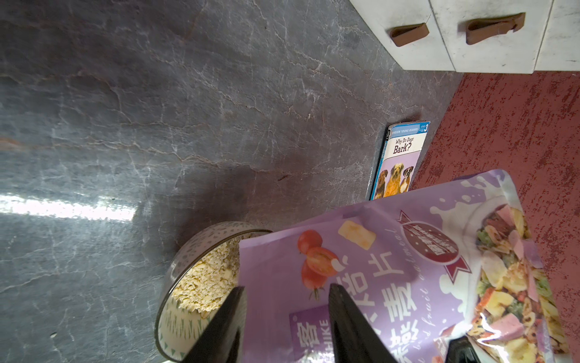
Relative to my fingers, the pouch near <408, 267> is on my right.
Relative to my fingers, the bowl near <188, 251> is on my left.
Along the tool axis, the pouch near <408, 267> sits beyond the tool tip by 0.029 metres.
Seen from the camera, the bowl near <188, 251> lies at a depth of 0.151 metres.
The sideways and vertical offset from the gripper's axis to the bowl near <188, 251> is 0.073 metres to the left and 0.024 metres down.
